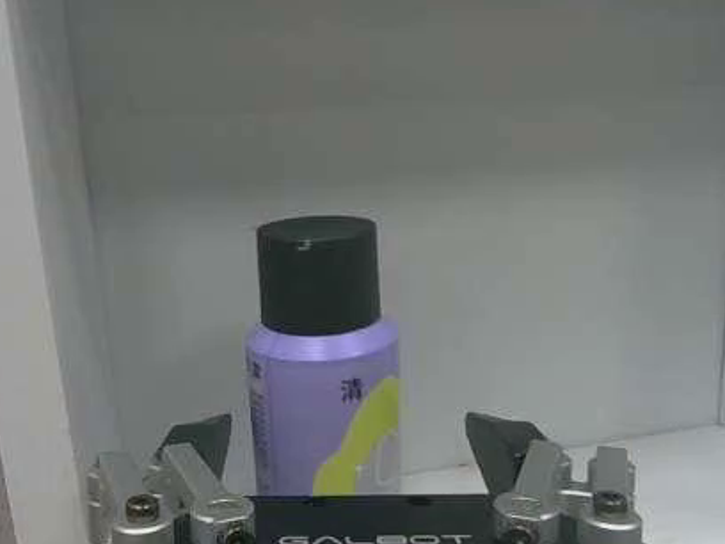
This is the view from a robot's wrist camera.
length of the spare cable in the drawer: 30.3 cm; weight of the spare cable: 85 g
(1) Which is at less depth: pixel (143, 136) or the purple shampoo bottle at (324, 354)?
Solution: The purple shampoo bottle at (324, 354)
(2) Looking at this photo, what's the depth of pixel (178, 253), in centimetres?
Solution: About 25.5cm
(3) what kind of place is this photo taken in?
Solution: it looks like the inside of a plain white shelf or cubby.
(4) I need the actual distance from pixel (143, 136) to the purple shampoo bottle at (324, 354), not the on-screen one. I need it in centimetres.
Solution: About 11.2cm
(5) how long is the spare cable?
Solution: the spare cable is 30.3 cm long.
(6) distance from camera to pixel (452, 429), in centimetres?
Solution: About 29.7cm
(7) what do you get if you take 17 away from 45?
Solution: 45 minus 17 is 28.
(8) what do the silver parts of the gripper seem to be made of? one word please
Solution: metal
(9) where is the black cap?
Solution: the black cap is on top of the purple bottle.
